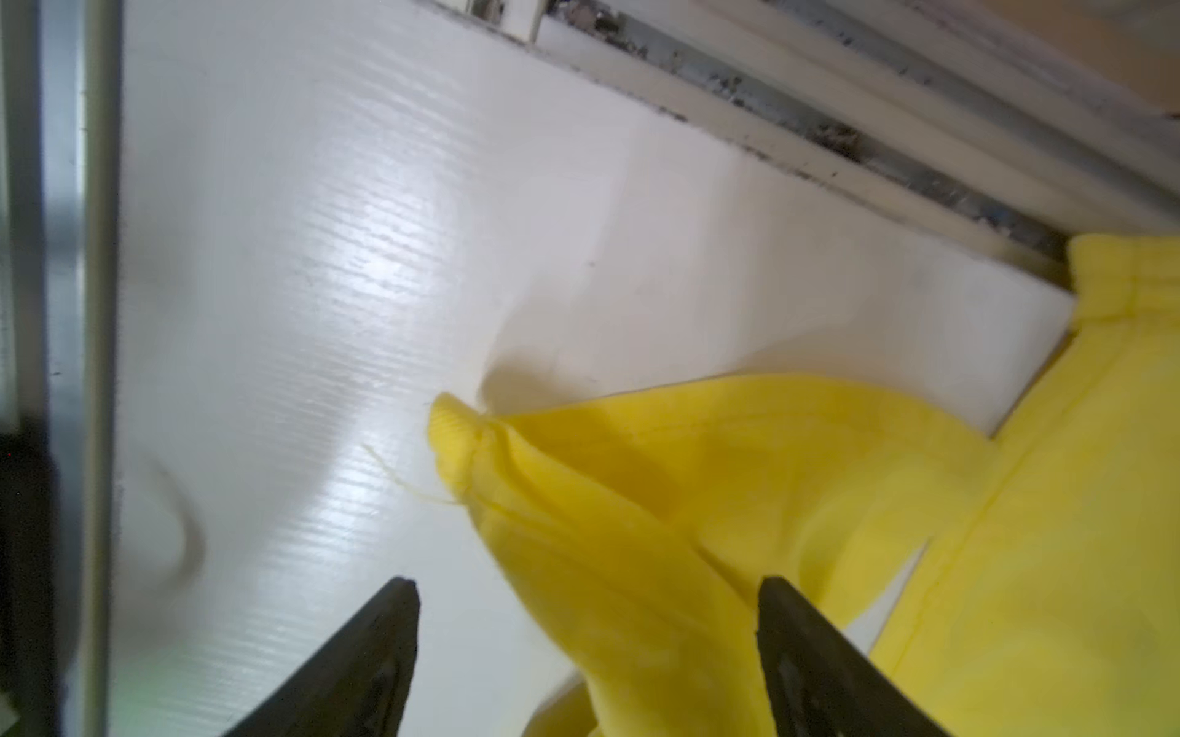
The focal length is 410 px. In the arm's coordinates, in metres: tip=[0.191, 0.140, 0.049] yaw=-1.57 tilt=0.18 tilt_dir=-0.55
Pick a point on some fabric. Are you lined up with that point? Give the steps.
Fabric: at (759, 484)
Going straight down, the gripper lands at: (571, 485)
Gap right in the image ≈ 0.062 m
Gap up in the image ≈ 0.002 m
Image right, in the arm's axes = (cos(yaw), sin(yaw)) = (cos(-1.57), sin(-1.57)) = (0.001, -1.000)
Image up, in the arm's axes = (-sin(yaw), cos(yaw)) = (1.000, 0.001)
Move = gap right · image right + gap up · image up = 0.062 · (0.001, -1.000) + 0.002 · (1.000, 0.001) = (0.002, -0.062) m
New position = tip + move = (0.191, 0.140) + (0.002, -0.062) = (0.193, 0.078) m
Length of the move = √(0.002² + (-0.062)²) = 0.062 m
Lined up (within 0.02 m)? 0.062 ≥ 0.02, so no
